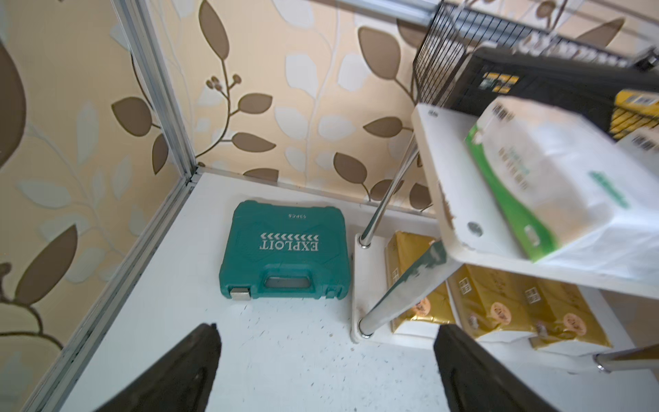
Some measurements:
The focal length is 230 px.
<question>For this image, determine the depth of the spot at pixel column 385, row 29. Give it in centimeters. Number only.</question>
<answer>38.3</answer>
<question>Estimate the distance that separates the spot at pixel column 385, row 29 and the spot at pixel column 132, row 315. Give it in centimeters. Number only.</question>
<answer>62.4</answer>
<question>is the spot at pixel column 156, row 191 behind the spot at pixel column 132, row 315 depth-wise</question>
<answer>Yes.</answer>
<question>Does the spot at pixel column 176, row 277 or the spot at pixel column 445, row 305 sit farther from the camera?</question>
<answer>spot at pixel column 176, row 277</answer>
<question>Find the depth of the spot at pixel column 257, row 194. Give it in centimeters. Number only.</question>
<answer>59.9</answer>
<question>Please verify whether the lens is less than 30 centimeters from the spot at pixel column 252, row 256.</question>
<answer>No.</answer>
